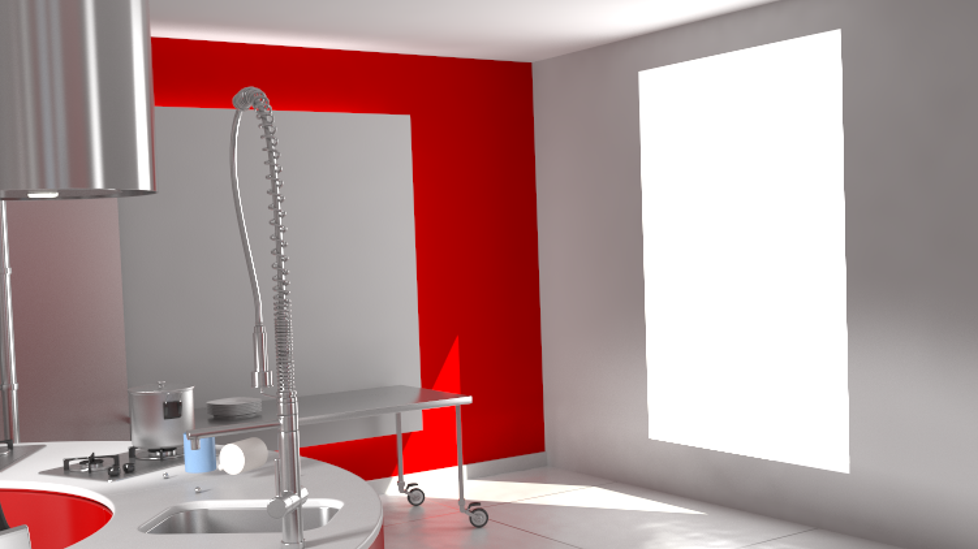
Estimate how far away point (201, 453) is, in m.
2.992
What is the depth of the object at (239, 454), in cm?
299.0
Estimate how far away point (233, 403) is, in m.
5.511
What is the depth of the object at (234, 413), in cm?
552.4
